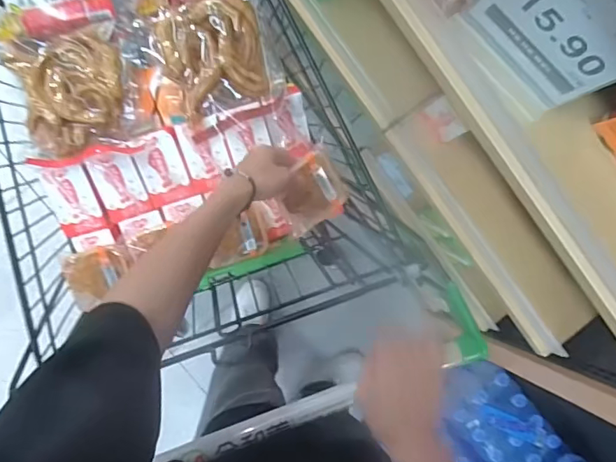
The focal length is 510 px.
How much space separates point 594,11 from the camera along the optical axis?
17.01 inches

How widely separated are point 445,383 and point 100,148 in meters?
0.948

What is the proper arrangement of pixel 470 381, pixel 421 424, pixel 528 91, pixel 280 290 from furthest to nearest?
pixel 280 290 → pixel 470 381 → pixel 528 91 → pixel 421 424

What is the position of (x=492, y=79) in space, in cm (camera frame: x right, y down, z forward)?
(20.2, -16.6, 56.9)

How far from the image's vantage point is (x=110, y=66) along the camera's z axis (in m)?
0.705

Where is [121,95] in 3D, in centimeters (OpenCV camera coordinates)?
(-26.0, -18.8, 70.8)

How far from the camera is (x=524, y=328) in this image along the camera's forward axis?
2.800 feet

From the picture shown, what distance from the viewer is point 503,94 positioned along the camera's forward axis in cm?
57.0

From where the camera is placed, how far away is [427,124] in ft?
2.655

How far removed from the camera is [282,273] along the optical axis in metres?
1.390

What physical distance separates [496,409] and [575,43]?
0.953m

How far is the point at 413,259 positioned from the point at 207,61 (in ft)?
1.916

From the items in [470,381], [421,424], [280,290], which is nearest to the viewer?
[421,424]

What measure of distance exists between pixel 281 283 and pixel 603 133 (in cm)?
94.3

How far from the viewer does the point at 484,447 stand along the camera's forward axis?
46.38 inches

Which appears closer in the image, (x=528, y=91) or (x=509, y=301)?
(x=528, y=91)

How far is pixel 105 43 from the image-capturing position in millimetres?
708

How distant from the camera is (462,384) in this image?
1228 mm

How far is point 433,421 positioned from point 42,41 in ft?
2.211

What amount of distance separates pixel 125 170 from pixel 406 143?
0.437 meters

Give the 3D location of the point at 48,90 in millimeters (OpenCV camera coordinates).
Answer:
(-351, -190, 686)

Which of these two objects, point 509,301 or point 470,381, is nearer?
point 509,301

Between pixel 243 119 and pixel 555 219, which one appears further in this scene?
pixel 243 119
